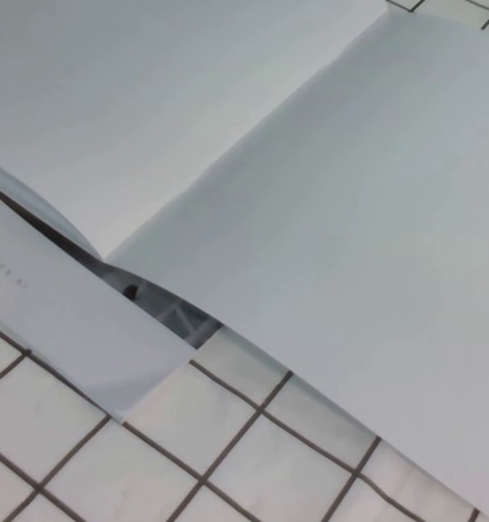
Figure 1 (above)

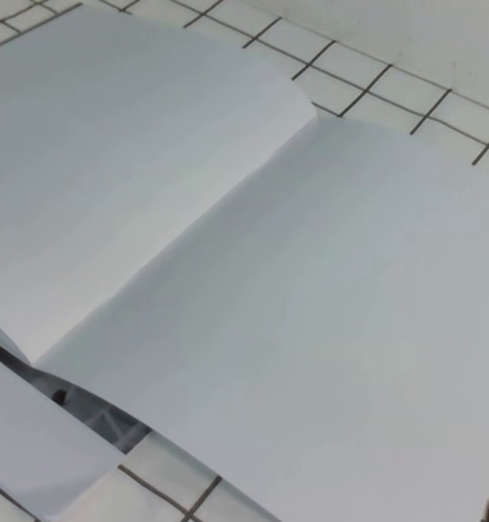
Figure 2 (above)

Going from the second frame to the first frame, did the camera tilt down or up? down
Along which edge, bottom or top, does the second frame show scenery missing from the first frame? top
